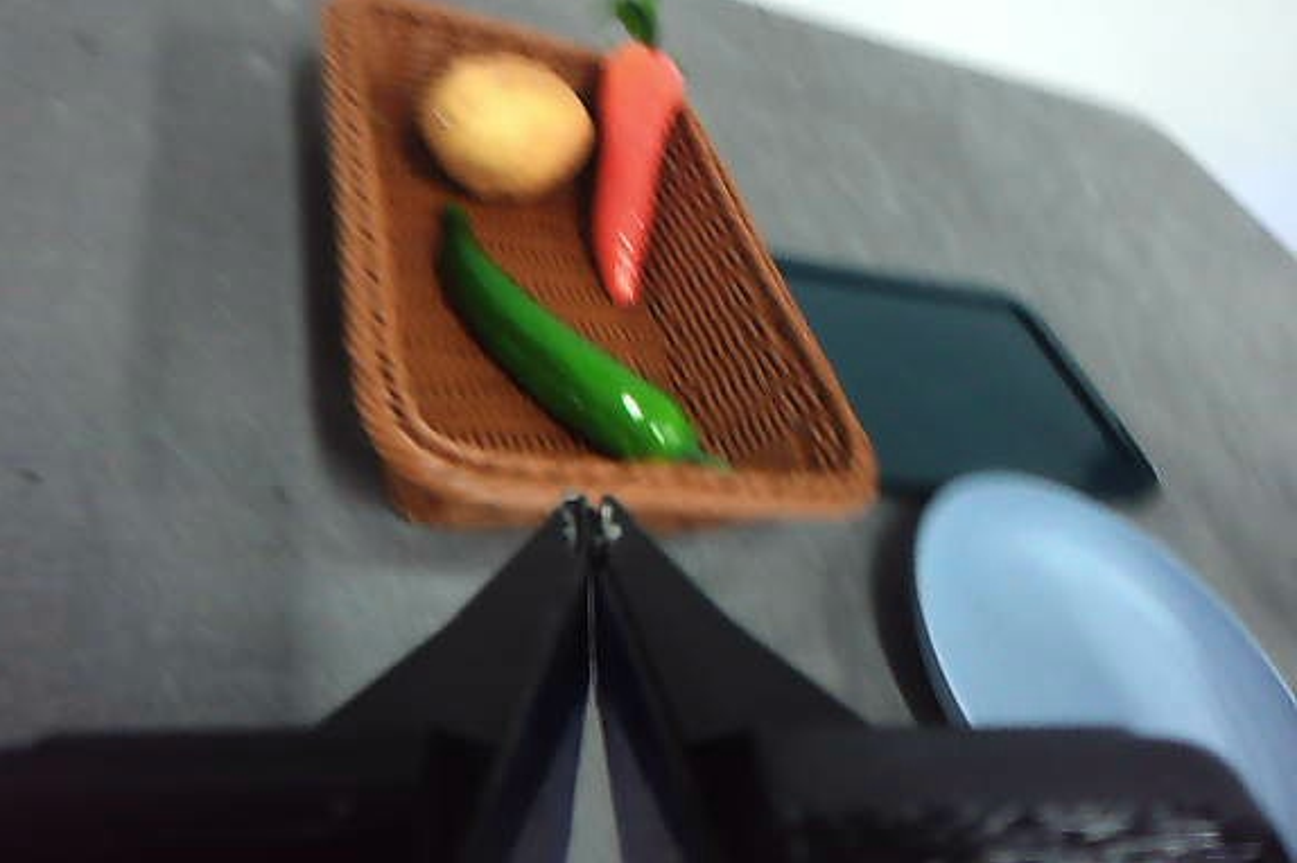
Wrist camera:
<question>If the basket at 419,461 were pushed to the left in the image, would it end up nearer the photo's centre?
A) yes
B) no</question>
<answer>B</answer>
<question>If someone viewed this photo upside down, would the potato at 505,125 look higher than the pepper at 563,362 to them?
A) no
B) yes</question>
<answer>A</answer>
